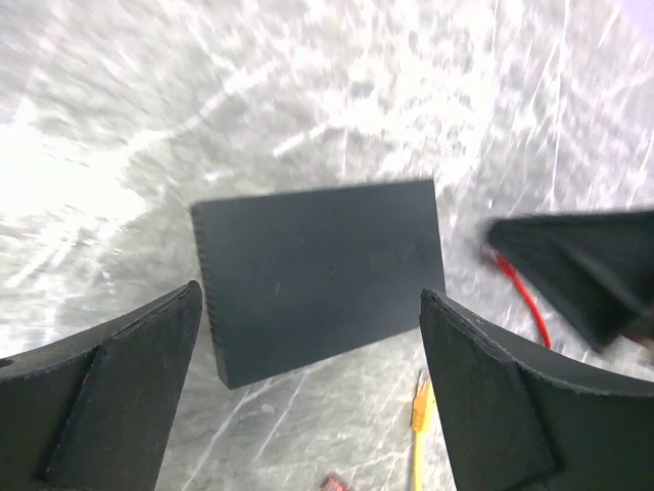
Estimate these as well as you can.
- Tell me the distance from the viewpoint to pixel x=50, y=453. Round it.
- Around 7 centimetres.
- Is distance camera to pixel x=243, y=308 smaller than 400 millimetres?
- Yes
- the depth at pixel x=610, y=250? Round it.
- Roughly 17 centimetres from the viewpoint.
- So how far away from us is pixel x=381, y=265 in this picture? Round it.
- Somewhere near 25 centimetres.
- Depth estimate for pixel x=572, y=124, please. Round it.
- About 40 centimetres from the camera.
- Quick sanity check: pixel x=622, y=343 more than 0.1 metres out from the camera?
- Yes
